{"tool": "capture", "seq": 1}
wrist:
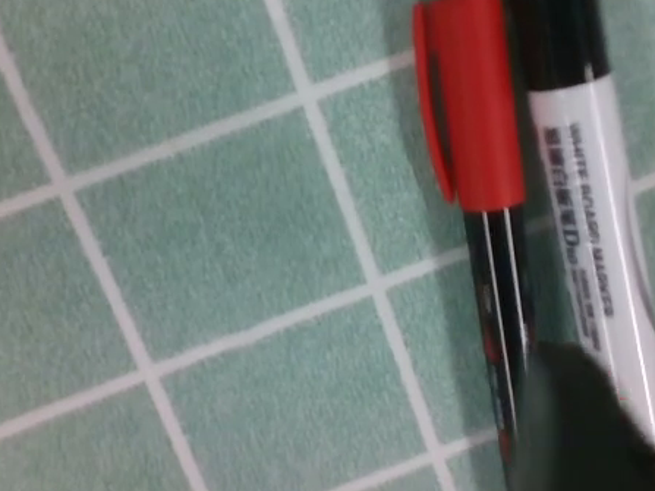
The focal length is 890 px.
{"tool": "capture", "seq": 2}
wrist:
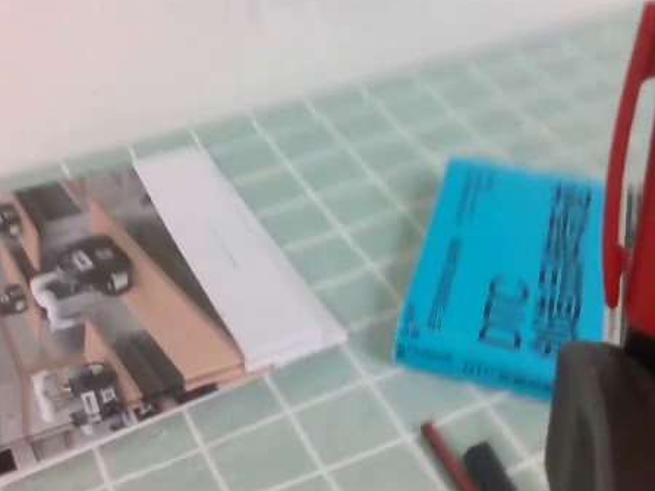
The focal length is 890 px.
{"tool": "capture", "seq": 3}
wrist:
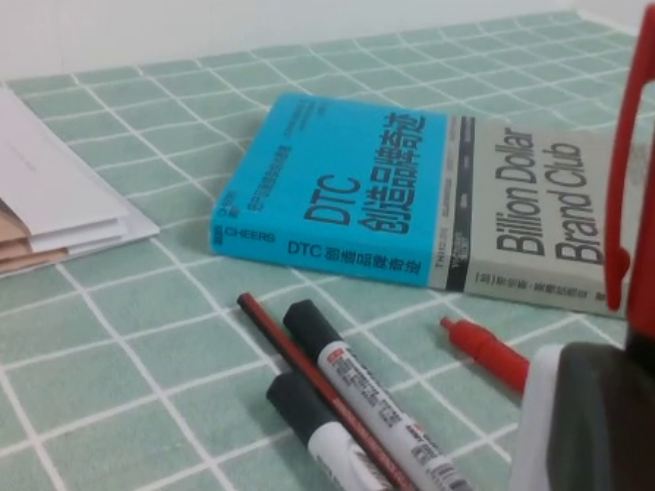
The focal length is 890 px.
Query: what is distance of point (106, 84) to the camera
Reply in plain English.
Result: I'd estimate 62.8 centimetres.
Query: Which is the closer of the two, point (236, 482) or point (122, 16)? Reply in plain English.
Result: Point (236, 482) is closer to the camera.
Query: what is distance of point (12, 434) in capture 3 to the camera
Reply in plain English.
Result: Its depth is about 31.9 centimetres.
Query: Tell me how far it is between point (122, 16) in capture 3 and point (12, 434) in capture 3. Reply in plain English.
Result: 40.6 centimetres
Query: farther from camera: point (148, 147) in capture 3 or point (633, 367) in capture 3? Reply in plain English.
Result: point (148, 147) in capture 3
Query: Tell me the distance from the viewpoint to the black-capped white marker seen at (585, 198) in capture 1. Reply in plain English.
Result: It's about 16.0 centimetres away.
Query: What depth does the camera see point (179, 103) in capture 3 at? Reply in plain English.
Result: Approximately 60.9 centimetres.
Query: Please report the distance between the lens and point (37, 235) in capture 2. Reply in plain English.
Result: Point (37, 235) in capture 2 sits about 56.0 centimetres away.
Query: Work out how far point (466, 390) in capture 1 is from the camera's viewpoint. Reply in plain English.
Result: Somewhere near 17.9 centimetres.
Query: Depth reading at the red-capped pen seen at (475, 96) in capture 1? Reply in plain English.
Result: The red-capped pen seen at (475, 96) in capture 1 sits about 15.5 centimetres away.
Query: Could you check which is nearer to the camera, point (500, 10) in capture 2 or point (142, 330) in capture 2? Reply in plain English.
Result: Point (142, 330) in capture 2, by the look of it.
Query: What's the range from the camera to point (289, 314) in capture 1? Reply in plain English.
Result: Its depth is about 17.1 centimetres.
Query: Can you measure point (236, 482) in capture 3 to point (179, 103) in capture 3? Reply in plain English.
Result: Approximately 35.8 centimetres.
